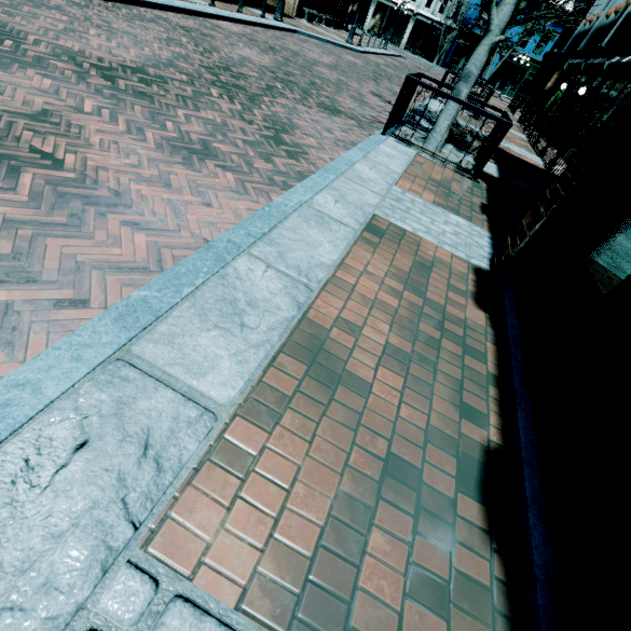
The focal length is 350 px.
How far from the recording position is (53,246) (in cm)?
223

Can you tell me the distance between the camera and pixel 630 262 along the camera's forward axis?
2.50m

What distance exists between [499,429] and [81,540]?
90.0 inches

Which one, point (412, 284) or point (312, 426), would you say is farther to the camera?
point (412, 284)

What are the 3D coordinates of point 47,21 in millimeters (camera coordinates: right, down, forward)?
(-4377, -4810, 5596)

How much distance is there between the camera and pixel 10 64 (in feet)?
13.1

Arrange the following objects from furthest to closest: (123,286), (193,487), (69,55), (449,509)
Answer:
(69,55) → (123,286) → (449,509) → (193,487)

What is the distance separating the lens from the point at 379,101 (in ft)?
34.8

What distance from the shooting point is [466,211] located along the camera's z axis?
530cm

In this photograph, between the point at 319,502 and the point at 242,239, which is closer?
the point at 319,502

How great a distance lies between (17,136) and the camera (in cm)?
299

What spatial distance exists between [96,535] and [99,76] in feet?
18.8

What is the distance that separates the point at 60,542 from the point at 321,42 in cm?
2222

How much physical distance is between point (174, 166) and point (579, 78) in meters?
27.3

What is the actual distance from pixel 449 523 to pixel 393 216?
332cm

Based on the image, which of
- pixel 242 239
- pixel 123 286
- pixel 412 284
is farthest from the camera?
pixel 412 284

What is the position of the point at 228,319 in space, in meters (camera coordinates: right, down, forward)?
(-0.54, 0.03, 2.10)

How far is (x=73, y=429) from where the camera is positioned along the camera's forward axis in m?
1.38

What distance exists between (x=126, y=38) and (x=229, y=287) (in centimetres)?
708

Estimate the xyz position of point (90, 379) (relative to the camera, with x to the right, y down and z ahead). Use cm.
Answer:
(-104, 29, 155)

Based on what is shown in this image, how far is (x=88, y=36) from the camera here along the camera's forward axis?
5.75 m

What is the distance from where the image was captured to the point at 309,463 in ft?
5.41

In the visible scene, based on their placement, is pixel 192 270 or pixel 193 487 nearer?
pixel 193 487
